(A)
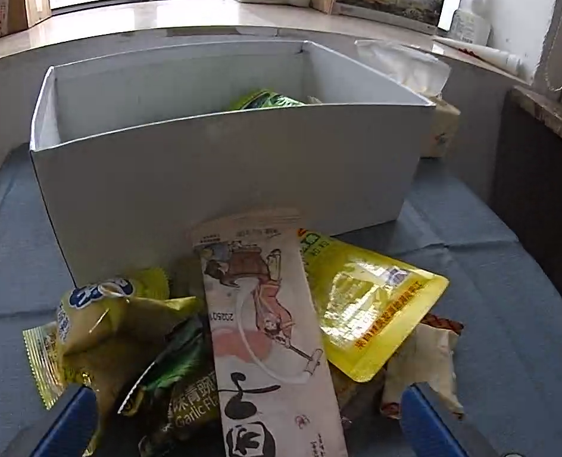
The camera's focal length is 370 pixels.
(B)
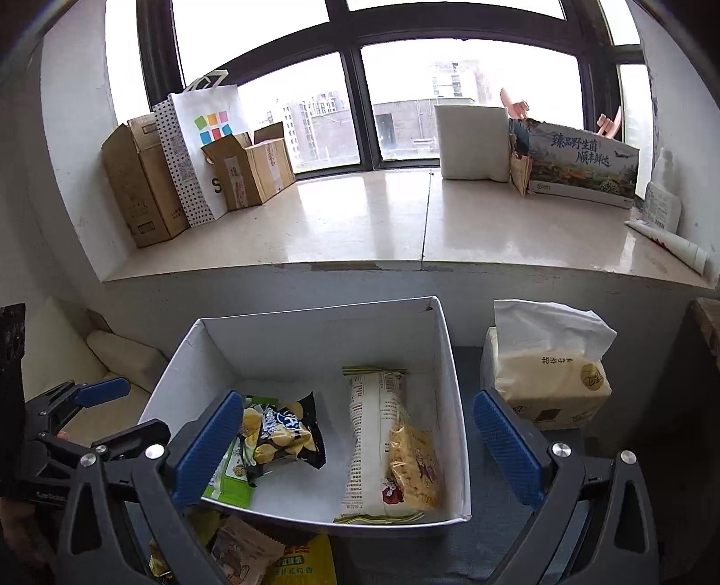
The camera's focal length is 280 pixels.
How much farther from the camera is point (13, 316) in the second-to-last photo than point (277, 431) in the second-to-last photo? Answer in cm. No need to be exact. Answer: 6
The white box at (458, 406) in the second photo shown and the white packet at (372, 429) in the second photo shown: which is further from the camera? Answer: white packet
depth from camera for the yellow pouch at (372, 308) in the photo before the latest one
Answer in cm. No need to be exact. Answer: 20
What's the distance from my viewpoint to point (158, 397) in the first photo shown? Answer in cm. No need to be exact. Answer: 15
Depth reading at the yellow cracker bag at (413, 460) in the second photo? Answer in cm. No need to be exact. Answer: 19
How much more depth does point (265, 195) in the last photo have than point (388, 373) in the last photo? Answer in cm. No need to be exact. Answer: 39
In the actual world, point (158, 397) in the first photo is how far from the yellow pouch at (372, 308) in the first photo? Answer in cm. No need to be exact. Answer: 12
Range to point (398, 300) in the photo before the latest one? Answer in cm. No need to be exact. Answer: 20
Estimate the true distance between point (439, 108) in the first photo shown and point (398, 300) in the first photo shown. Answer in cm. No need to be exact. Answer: 32
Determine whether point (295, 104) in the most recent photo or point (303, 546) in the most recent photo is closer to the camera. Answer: point (303, 546) in the most recent photo
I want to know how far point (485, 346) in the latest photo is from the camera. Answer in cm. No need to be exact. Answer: 29
